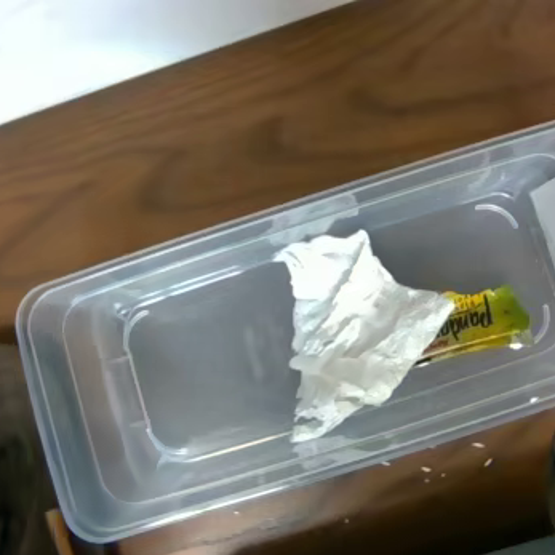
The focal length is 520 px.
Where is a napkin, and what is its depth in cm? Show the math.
Position in the image: (355, 327)
Edge pixels: (358, 231), (376, 404)
Size in pixels = √((376 - 358)² + (404 - 231)²) = 174 px
True size ≈ 10.7 cm
Distance = focal length × true size / size in pixels = 520 × 10.7 / 174 = 32.0 cm
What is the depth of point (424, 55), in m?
0.38
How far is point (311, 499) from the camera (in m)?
0.35
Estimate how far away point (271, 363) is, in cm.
35.5
